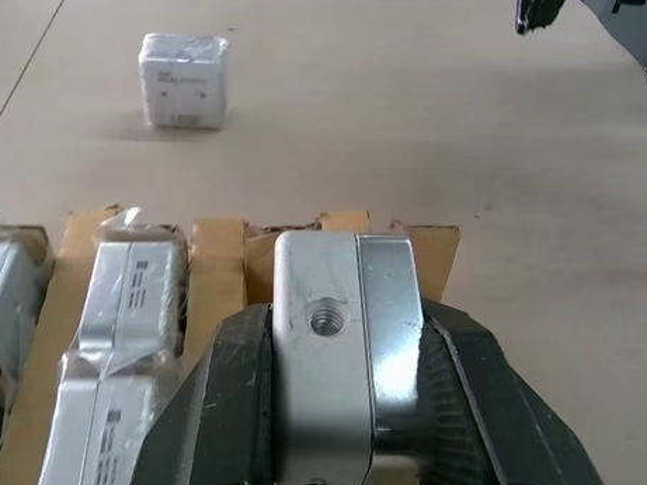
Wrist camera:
Pick the nearer of the cameras at (343, 362) and the spot at pixel (198, 344).
=> the cameras at (343, 362)
Is the spot at pixel (345, 449) nearer to the camera than the spot at pixel (72, 226), or the other way round?
=> the spot at pixel (345, 449)
Depth reading at the spot at pixel (368, 206)?
=> approximately 255 millimeters
Which sits closer to the camera, the spot at pixel (209, 86) or the spot at pixel (197, 286), in this frame?
=> the spot at pixel (197, 286)
Camera distance of the spot at pixel (232, 244)?
=> approximately 182 millimeters
Please estimate how far the spot at pixel (209, 86) lies from the cameras at (343, 362).
=> approximately 221 millimeters
